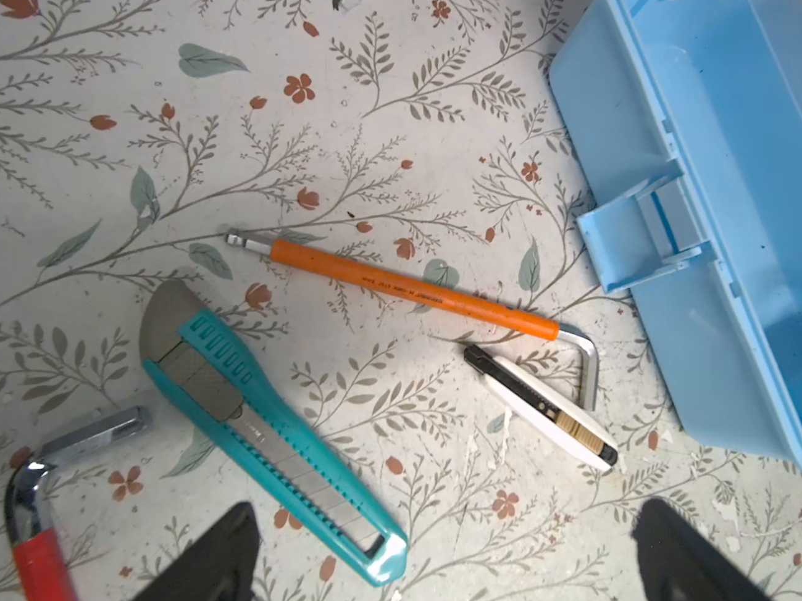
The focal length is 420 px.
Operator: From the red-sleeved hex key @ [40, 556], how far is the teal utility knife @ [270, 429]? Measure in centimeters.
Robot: 8.6 cm
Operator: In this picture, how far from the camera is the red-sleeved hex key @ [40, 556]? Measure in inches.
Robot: 6.1 in
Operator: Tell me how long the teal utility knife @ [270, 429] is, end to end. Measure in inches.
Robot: 6.2 in
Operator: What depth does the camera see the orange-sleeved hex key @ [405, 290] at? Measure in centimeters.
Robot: 21.5 cm
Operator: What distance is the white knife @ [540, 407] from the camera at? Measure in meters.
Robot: 0.227 m
